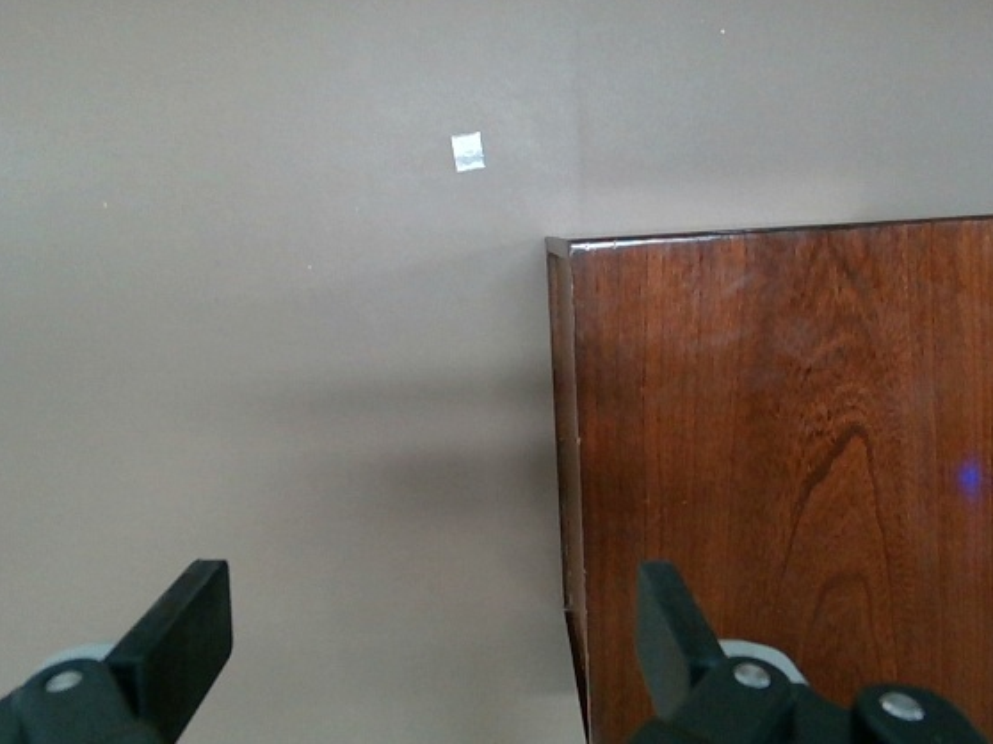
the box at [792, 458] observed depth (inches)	15
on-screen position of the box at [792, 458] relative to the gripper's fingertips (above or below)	above
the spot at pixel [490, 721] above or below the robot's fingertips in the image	below
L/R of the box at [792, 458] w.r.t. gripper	right
